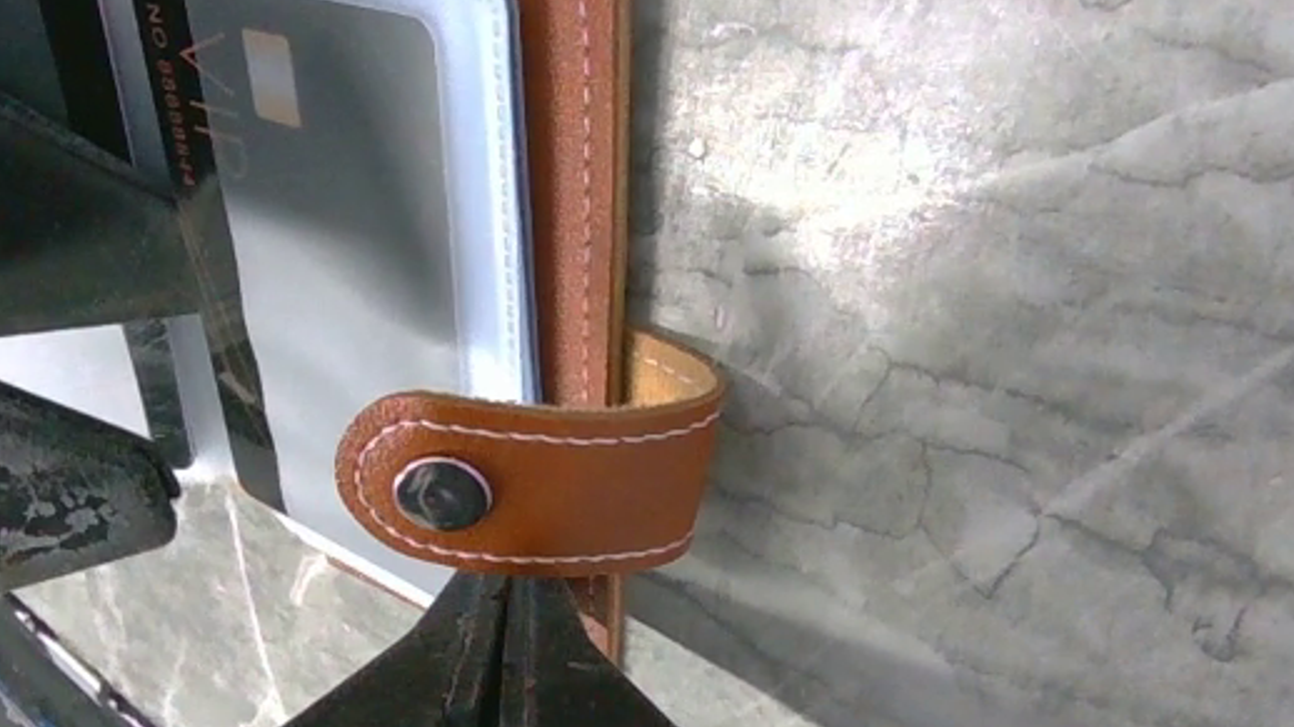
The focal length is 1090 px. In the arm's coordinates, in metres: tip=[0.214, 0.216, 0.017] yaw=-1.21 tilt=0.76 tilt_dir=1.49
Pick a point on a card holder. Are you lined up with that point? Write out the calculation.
Card holder: at (583, 465)
Going straight down, the gripper lands at: (551, 542)
Offset right in the picture: about 0.024 m
Offset up in the picture: about 0.035 m
Picture right, in the arm's axes = (cos(yaw), sin(yaw)) = (cos(-1.21), sin(-1.21)) = (0.353, -0.936)
Picture up, in the arm's axes = (-sin(yaw), cos(yaw)) = (0.936, 0.353)
Move = offset right * picture right + offset up * picture up = 0.024 * (0.353, -0.936) + 0.035 * (0.936, 0.353) = (0.041, -0.010) m
New position = tip + move = (0.214, 0.216) + (0.041, -0.010) = (0.255, 0.206) m
Distance to move = sqrt(0.041^2 + (-0.010)^2) = 0.042 m
Lined up (within 0.02 m)? 0.042 >= 0.02, so no
